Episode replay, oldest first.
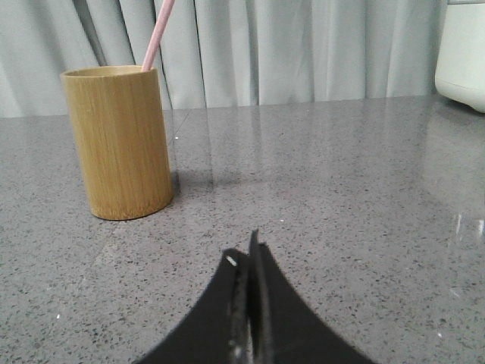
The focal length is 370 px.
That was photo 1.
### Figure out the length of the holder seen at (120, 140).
14.9 centimetres

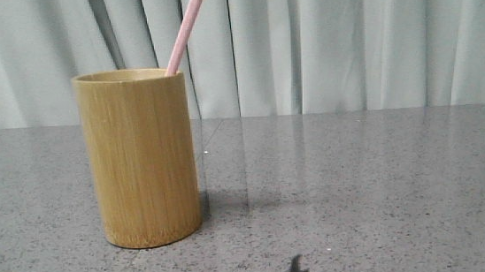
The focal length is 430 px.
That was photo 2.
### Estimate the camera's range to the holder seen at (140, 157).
31.9 centimetres

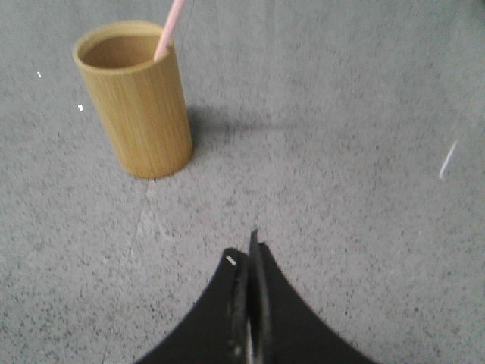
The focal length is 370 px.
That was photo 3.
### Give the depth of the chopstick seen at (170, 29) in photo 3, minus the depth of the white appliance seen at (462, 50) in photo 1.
-30.2 centimetres

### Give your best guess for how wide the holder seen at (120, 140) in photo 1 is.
7.6 centimetres

